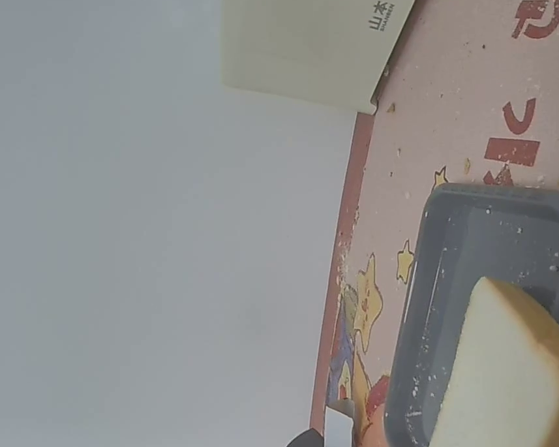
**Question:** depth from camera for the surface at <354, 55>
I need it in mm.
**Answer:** around 302 millimetres

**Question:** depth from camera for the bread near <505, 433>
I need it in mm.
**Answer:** around 59 millimetres

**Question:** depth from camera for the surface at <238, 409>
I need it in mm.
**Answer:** around 568 millimetres

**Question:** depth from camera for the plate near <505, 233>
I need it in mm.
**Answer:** around 113 millimetres

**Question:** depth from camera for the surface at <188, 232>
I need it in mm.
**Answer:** around 486 millimetres

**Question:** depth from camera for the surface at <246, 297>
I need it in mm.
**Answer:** around 512 millimetres

